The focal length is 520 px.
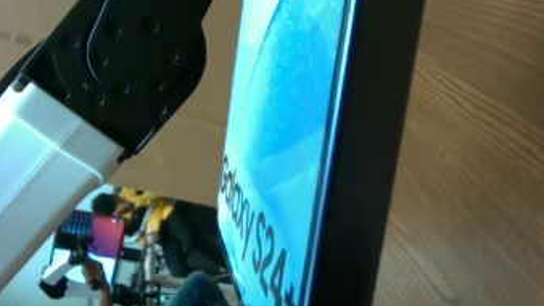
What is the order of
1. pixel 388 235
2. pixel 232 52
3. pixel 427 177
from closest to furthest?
pixel 427 177
pixel 388 235
pixel 232 52

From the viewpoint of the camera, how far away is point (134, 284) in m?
2.630

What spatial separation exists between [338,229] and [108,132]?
0.185m

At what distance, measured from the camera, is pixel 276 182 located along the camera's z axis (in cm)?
7.3

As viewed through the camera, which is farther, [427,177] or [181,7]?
[427,177]

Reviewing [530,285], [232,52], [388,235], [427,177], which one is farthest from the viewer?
[232,52]

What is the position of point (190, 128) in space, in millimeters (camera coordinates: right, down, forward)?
(-129, -40, 834)

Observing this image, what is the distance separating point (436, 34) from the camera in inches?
22.26

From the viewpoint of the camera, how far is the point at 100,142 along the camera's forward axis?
0.222 meters

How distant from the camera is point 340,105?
0.169ft

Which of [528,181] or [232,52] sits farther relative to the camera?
[232,52]

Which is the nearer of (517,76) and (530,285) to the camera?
(530,285)

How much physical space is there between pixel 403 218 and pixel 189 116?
40.3 cm

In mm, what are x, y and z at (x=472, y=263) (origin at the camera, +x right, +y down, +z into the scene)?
(168, 93, 438)

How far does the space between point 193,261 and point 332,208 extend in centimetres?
355.0

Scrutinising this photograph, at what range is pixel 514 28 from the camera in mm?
451

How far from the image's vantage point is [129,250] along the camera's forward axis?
2.963m

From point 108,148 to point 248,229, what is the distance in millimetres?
152

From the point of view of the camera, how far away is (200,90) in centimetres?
81.6

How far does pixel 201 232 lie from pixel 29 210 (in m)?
3.349

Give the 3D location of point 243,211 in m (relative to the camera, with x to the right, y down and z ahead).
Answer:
(-0.005, 0.011, 0.095)

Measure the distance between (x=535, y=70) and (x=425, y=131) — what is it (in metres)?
0.147

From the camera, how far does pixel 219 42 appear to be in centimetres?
79.2
